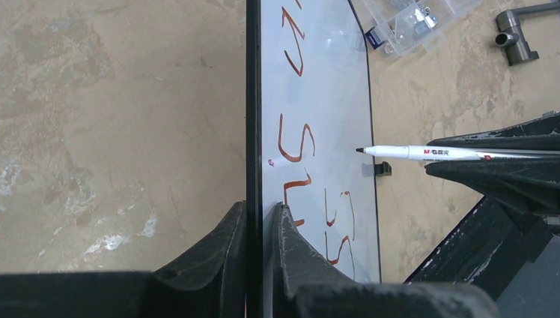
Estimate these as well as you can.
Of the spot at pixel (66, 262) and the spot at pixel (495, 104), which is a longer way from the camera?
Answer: the spot at pixel (495, 104)
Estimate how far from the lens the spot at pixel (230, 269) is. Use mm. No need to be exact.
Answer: 82mm
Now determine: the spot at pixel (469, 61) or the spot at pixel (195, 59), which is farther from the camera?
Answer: the spot at pixel (469, 61)
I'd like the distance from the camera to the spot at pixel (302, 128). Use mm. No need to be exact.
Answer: 181mm
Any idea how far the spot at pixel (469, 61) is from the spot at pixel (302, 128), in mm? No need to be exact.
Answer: 455mm
